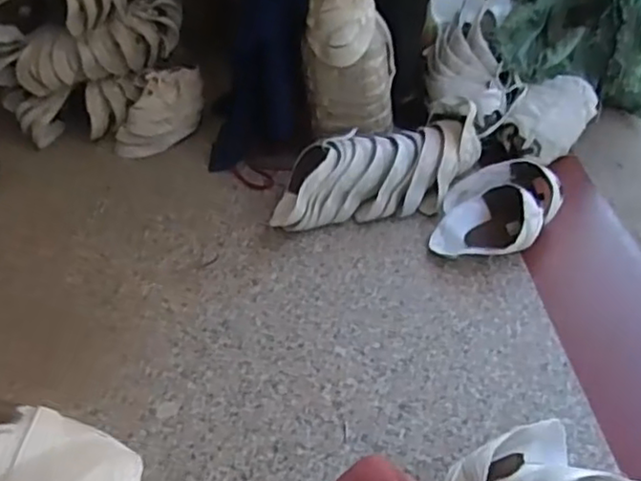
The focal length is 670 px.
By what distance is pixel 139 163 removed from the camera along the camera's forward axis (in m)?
1.64

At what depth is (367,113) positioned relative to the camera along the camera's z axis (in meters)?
1.49

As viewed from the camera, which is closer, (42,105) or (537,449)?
(537,449)

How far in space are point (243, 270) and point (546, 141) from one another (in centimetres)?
70.3

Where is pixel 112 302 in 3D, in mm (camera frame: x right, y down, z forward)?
(-382, 114, 1257)

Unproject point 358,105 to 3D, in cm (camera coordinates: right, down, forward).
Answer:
(8.4, -29.6, 146.7)

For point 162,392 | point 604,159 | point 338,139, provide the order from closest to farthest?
point 162,392 < point 338,139 < point 604,159

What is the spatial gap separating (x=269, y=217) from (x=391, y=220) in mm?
252

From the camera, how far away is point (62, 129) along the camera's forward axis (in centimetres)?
173.0

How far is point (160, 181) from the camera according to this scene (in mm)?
1572

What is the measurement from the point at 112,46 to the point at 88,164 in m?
0.30

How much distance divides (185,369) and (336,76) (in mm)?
687

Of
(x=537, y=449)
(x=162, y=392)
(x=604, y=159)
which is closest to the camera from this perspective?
(x=537, y=449)

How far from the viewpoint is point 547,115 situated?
146.4 cm

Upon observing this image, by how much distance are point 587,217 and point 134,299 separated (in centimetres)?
92.2

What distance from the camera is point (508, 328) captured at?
1121mm

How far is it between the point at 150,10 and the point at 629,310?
1362 millimetres

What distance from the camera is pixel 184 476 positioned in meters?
0.96

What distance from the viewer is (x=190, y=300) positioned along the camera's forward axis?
4.084 feet

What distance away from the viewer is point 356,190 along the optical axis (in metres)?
1.36

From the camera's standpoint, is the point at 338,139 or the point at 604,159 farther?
the point at 604,159

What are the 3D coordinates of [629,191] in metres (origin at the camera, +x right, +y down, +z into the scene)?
(0.684, -0.108, 1.452)

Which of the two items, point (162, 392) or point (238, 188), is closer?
point (162, 392)
